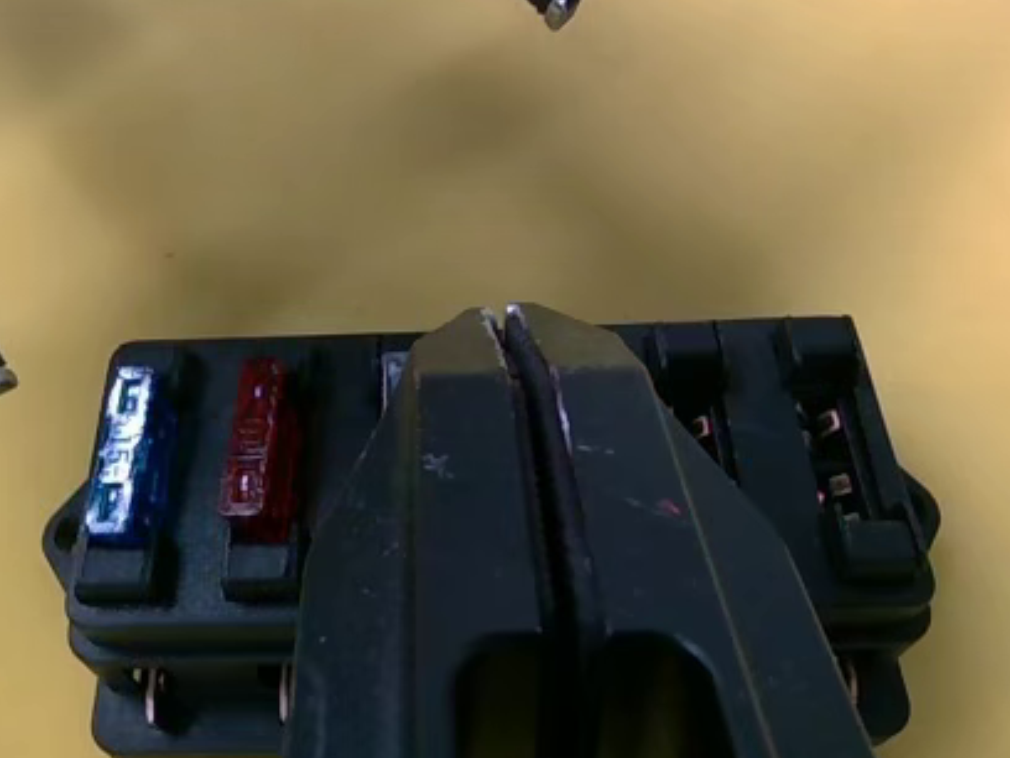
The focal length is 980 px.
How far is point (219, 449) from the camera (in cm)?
11.8
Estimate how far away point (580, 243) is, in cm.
15.4
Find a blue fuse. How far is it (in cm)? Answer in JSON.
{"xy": [132, 471], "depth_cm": 11.2}
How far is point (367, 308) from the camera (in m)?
0.15
